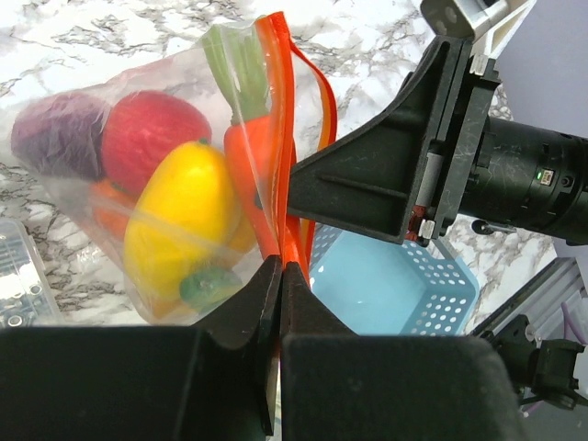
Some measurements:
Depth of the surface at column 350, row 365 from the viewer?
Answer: Close to 33 mm.
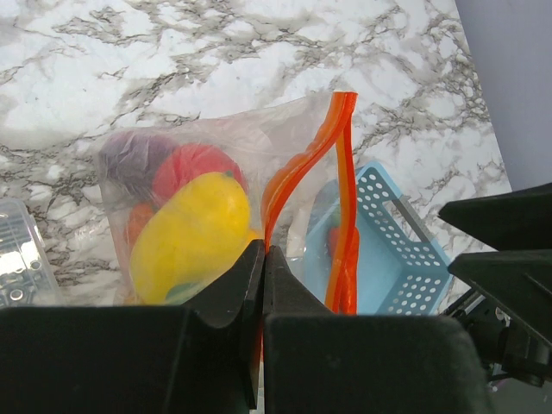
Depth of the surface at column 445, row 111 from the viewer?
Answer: Close to 620 mm.
